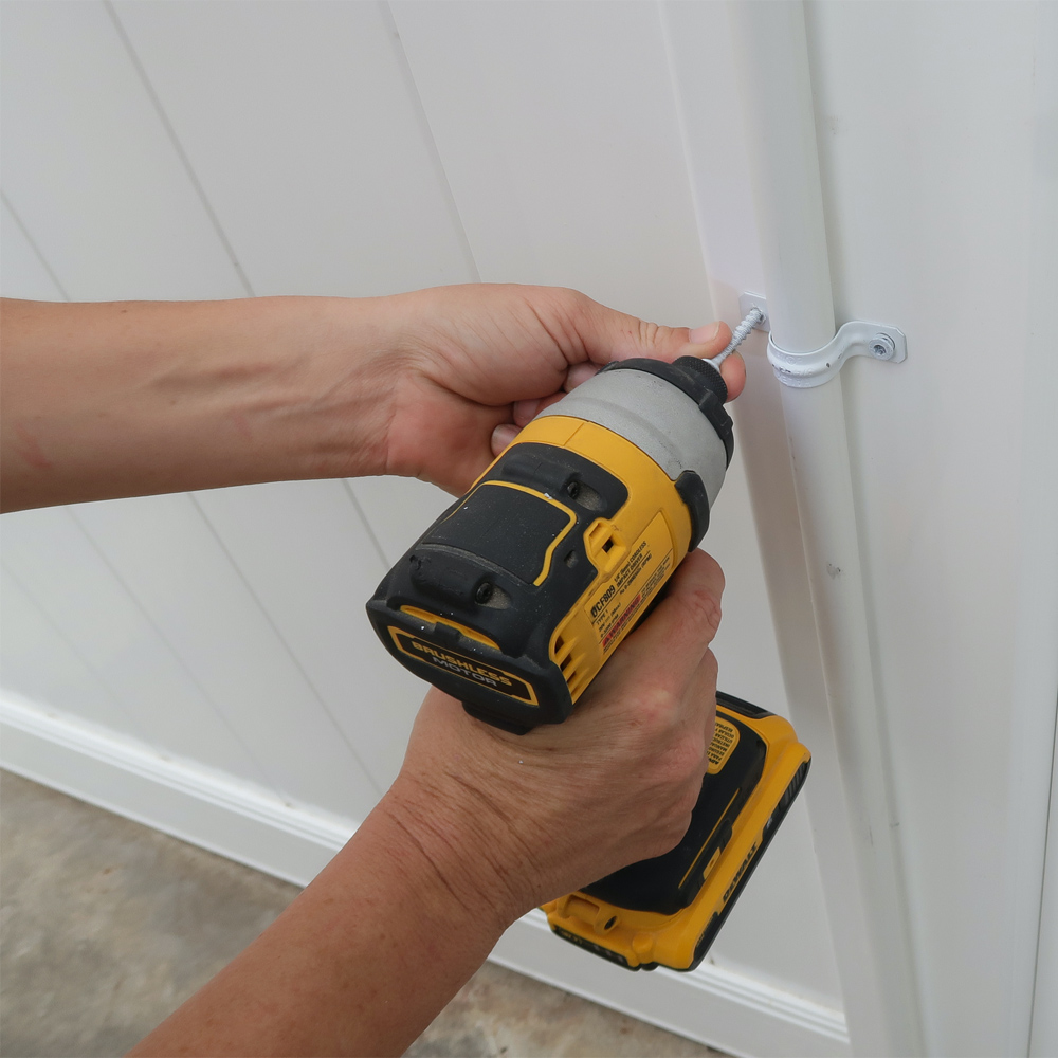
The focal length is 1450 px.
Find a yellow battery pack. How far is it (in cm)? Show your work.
Pixel: (704, 855)
Opposite edges: (610, 961), (792, 728)
Apparent span = sqrt((792 - 610)^2 + (961 - 728)^2) = 296 px
Real span ≈ 11.5 cm
Distance from the camera = focal length * real span / apparent span = 1450 * 11.5 / 296 = 56.3 cm
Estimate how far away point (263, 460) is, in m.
0.574
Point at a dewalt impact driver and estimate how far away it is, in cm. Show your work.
Pixel: (579, 606)
Opposite edges: (552, 405), (674, 966)
Apparent span = sqrt((674 - 552)^2 + (966 - 405)^2) = 574 px
Real span ≈ 18.2 cm
Distance from the camera = focal length * real span / apparent span = 1450 * 18.2 / 574 = 46.0 cm
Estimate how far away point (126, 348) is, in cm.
55.7
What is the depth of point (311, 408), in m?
0.568
